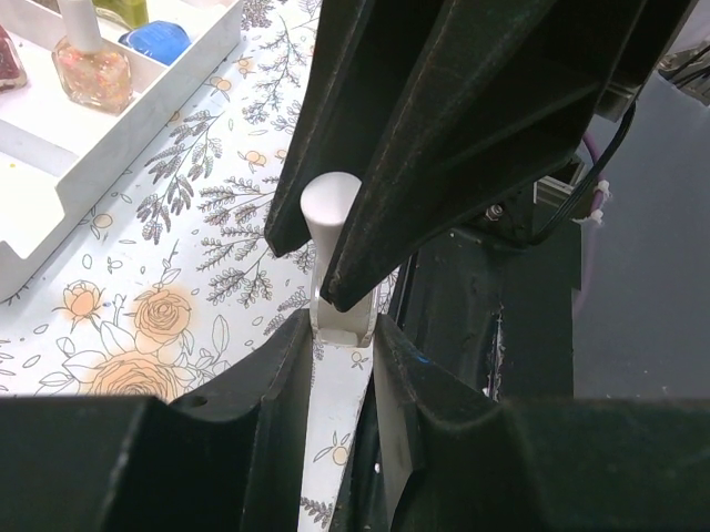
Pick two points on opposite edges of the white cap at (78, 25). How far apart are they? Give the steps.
Physical span ~ 1.6 cm
Edges: (65, 29), (97, 21)
Span in the image = sqrt((97 - 65)**2 + (29 - 21)**2) = 33 px
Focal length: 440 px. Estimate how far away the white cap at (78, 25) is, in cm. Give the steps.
Distance = focal length * physical span / span in the image = 440 * 1.6 / 33 = 21.3 cm
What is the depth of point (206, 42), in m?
0.278
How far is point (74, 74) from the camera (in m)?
0.244
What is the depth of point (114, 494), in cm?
3.2
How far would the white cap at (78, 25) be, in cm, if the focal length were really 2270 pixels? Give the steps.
Distance = focal length * physical span / span in the image = 2270 * 1.6 / 33 = 110.1 cm
